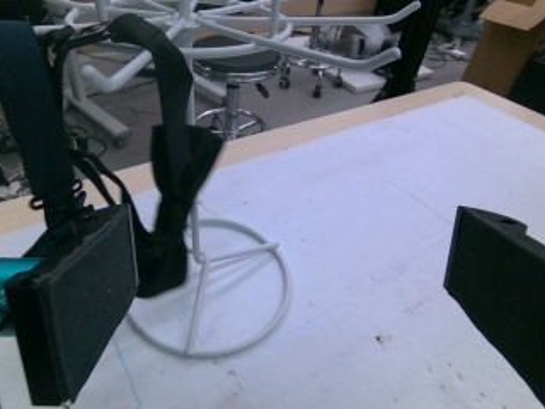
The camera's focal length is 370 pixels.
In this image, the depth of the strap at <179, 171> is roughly 17.1 cm.
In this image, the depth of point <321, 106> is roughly 202.0 cm.
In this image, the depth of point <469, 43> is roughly 312.9 cm.
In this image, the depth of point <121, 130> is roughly 154.5 cm.
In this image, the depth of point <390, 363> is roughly 27.1 cm.
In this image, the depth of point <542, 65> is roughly 191.0 cm.
